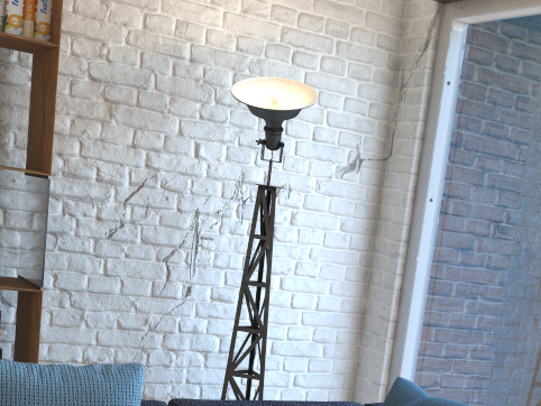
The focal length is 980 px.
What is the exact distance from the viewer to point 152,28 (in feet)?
13.7

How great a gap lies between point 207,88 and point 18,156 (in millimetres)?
813

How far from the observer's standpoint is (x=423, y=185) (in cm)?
441

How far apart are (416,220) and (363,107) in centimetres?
57

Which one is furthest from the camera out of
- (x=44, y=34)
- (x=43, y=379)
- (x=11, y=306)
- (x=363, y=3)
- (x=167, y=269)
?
(x=363, y=3)

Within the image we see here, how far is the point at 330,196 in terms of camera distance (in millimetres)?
4551

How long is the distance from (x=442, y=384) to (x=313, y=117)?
130 cm

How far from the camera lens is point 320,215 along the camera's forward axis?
14.9 feet

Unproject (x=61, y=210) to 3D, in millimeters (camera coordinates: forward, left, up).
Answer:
(4040, 811, -42)

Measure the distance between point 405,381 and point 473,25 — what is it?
5.50 feet

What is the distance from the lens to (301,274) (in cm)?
451

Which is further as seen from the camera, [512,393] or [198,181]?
[198,181]

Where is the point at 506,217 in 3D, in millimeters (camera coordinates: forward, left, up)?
(3958, -947, -46)

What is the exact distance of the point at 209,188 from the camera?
430cm

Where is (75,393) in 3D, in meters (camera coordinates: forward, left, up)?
(2.92, 0.58, -0.56)

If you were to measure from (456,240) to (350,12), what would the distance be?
1095 millimetres

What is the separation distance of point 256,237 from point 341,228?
2.29 feet

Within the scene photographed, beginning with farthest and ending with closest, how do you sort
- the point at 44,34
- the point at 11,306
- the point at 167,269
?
1. the point at 167,269
2. the point at 11,306
3. the point at 44,34

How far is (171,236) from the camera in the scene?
13.9ft

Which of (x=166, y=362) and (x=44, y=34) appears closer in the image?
(x=44, y=34)

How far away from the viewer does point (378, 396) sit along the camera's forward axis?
4.45 meters

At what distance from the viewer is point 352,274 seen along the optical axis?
15.2ft

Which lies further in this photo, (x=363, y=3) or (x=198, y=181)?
(x=363, y=3)
